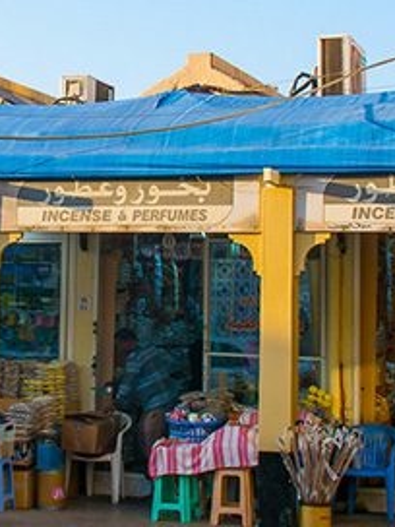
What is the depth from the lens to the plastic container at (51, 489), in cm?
1098.4
